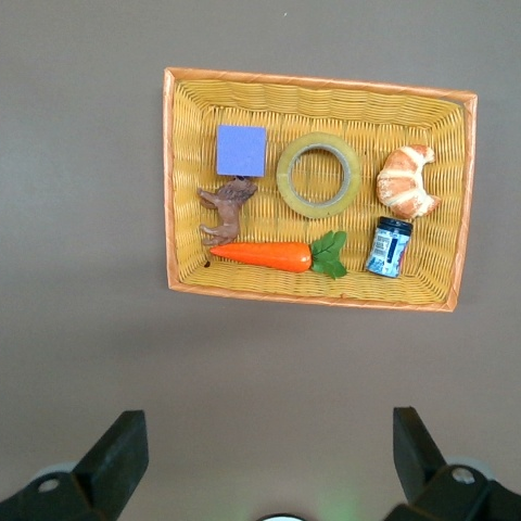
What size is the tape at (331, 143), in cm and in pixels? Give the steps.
Real size ≈ 11.3 cm
Opposite edges: (319, 132), (319, 217)
Apparent size = 217 - 132 = 85 px
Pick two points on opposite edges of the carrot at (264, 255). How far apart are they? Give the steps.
Real size ≈ 17.3 cm
Opposite edges: (214, 255), (338, 255)
Apparent size = 338 - 214 = 124 px
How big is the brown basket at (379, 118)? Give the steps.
Real size ≈ 38.9 cm
Opposite edges: (165, 179), (469, 202)
Apparent size = √((469 - 165)² + (202 - 179)²) = 305 px
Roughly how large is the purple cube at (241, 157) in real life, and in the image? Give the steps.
Real size ≈ 6.1 cm
Opposite edges: (241, 126), (241, 176)
Apparent size = 176 - 126 = 50 px
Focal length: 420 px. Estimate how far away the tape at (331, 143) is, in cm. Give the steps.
Distance from the camera = focal length · real size / apparent size = 420 · 11.3 / 85 = 55.8 cm
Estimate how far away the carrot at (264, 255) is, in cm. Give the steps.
Distance from the camera = focal length · real size / apparent size = 420 · 17.3 / 124 = 58.6 cm
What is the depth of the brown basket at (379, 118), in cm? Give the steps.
Distance from the camera = focal length · real size / apparent size = 420 · 38.9 / 305 = 53.6 cm
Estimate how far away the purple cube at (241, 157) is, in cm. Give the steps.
Distance from the camera = focal length · real size / apparent size = 420 · 6.1 / 50 = 51.2 cm
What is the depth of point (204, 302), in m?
0.62
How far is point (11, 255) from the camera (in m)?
0.61
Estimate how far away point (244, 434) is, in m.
0.65
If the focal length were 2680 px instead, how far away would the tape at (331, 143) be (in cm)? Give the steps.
Distance from the camera = focal length · real size / apparent size = 2680 · 11.3 / 85 = 356.3 cm
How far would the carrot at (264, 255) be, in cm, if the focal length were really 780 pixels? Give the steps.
Distance from the camera = focal length · real size / apparent size = 780 · 17.3 / 124 = 108.8 cm
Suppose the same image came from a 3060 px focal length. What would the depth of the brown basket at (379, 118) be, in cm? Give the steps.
Distance from the camera = focal length · real size / apparent size = 3060 · 38.9 / 305 = 390.3 cm
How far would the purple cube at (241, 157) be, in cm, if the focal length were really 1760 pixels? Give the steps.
Distance from the camera = focal length · real size / apparent size = 1760 · 6.1 / 50 = 214.7 cm
